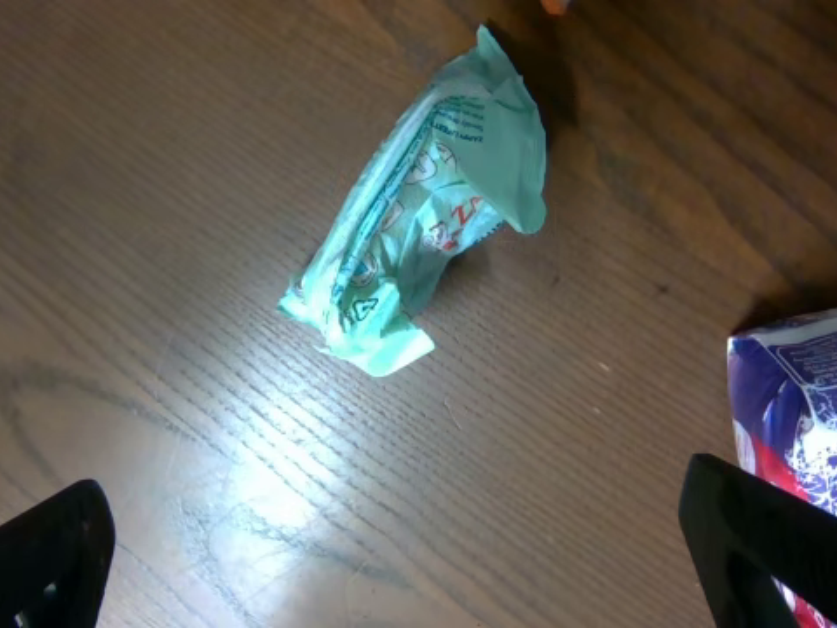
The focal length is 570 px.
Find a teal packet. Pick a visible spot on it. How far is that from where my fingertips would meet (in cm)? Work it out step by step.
Where the fingertips would meet: at (379, 519), depth ~ 9.5 cm
Teal packet: at (344, 293), depth ~ 17.4 cm
Forward = object depth - fingertip depth = 17.4 - 9.5 = 7.9 cm
Right of the fingertips ~ -1.1 cm
Down from the fingertips ~ -4.0 cm
Distance = sqrt(forward**2 + right**2 + down**2) = sqrt(7.9**2 + (-1.1)**2 + (-4.0)**2) = 8.9 cm
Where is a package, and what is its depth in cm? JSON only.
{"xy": [836, 372], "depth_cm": 16.1}
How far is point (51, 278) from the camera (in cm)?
24.9
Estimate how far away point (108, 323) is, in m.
0.249
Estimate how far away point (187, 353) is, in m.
0.245
